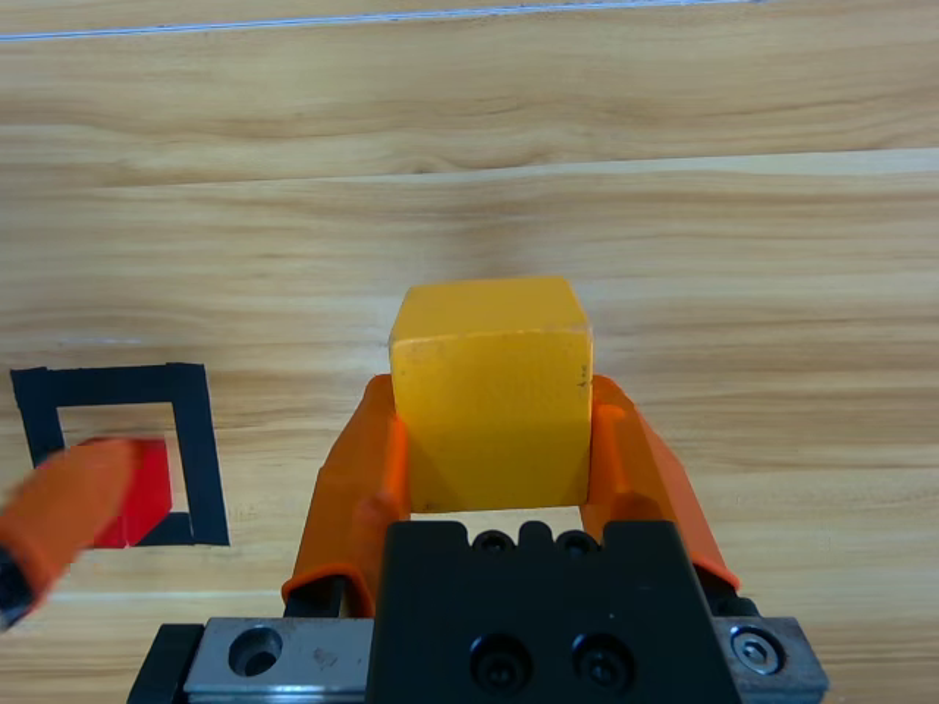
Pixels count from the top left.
The distance from the camera to the plain yellow cube seen at (490, 355) is 0.115 m.
The physical width of the plain yellow cube seen at (490, 355) comes out to 0.040 m.
